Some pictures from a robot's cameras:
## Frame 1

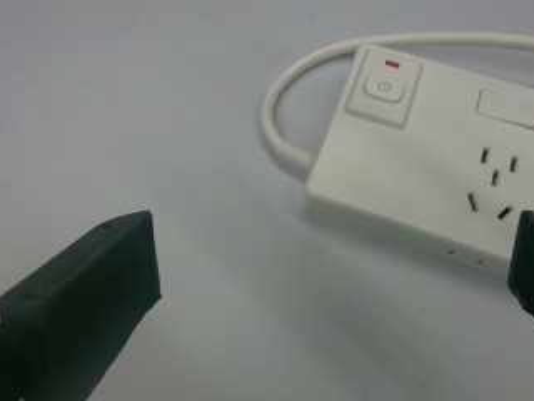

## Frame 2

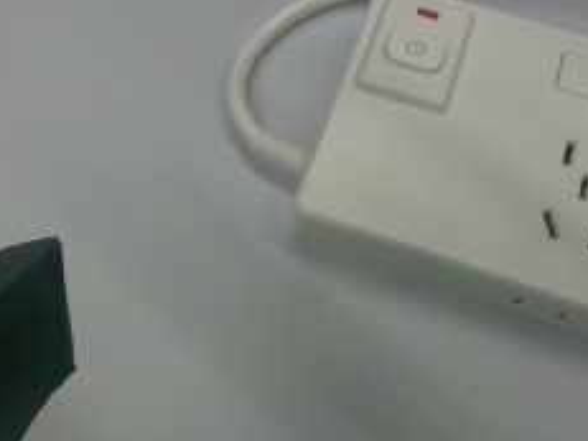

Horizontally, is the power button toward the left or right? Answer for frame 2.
right
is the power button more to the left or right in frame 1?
right
